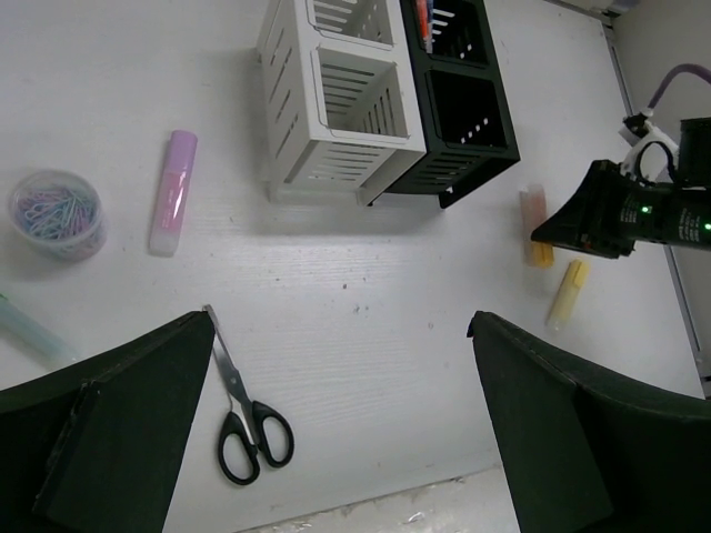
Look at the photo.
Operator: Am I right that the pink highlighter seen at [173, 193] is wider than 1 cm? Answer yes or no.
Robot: Yes.
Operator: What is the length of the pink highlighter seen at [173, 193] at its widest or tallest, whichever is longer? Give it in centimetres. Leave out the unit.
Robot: 11.9
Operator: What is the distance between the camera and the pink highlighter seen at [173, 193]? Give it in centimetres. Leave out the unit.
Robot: 39.4
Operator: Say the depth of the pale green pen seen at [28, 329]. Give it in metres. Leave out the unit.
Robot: 0.327
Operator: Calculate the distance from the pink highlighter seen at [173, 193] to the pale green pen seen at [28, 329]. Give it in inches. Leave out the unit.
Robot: 6.2
